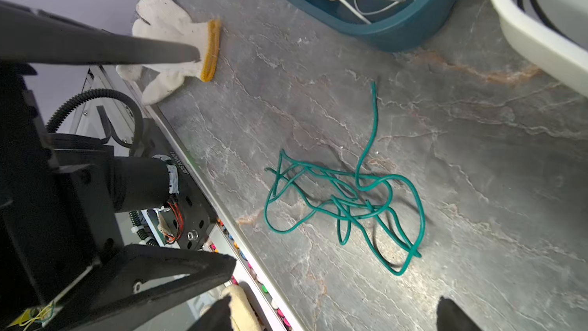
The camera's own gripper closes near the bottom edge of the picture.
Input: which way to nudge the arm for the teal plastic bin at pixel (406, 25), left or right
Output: Right
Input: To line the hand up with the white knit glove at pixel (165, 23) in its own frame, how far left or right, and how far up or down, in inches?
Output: 8.7in to the left, 3.3in up
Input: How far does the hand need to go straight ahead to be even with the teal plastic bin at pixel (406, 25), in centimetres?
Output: About 11.2cm
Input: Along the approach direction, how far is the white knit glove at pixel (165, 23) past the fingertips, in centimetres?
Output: About 33.6cm
